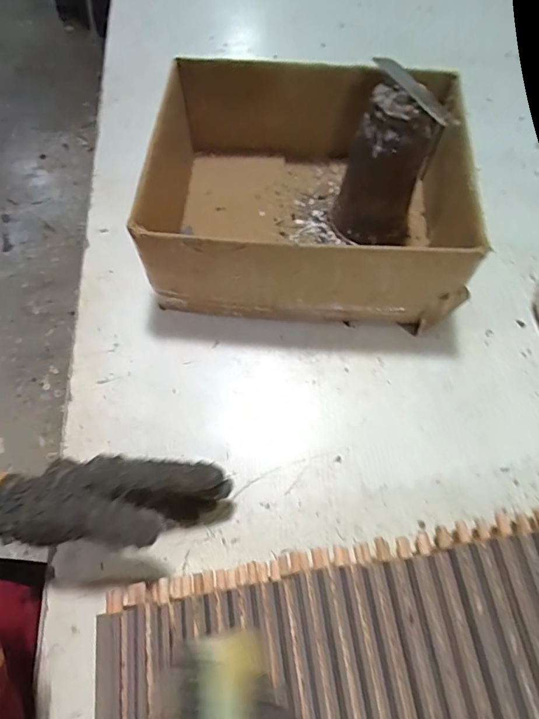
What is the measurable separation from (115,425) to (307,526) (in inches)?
8.22

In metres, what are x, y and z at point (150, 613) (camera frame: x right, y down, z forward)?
(-0.090, 0.192, 0.350)

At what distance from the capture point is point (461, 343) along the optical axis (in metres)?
0.499

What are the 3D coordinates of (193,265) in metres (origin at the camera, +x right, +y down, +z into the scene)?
(-0.071, -0.088, 0.431)

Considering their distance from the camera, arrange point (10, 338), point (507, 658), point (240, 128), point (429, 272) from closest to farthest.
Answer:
point (507, 658) < point (429, 272) < point (240, 128) < point (10, 338)

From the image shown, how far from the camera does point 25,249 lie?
152.4 cm

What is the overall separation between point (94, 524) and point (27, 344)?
130.4 centimetres

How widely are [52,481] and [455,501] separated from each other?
0.347 meters

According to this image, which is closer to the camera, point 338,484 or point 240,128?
point 338,484

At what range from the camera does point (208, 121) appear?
0.548 metres

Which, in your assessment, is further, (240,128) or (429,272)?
(240,128)

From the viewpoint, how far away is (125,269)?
0.535 m

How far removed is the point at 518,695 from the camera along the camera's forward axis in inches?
12.84

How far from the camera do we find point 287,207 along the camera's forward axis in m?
0.574

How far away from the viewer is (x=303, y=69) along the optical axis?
1.650 ft

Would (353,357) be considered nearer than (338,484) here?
No

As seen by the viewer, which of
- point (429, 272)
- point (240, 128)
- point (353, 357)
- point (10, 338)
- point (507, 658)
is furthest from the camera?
point (10, 338)

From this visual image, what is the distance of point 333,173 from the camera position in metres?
0.588

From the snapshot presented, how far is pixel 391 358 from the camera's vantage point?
0.493 metres

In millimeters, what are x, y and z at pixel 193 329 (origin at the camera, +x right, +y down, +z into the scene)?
(-83, -33, 502)

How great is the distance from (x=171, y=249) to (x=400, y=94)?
0.248 metres

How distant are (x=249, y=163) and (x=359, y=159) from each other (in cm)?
17.1

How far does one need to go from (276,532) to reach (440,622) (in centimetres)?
14.7
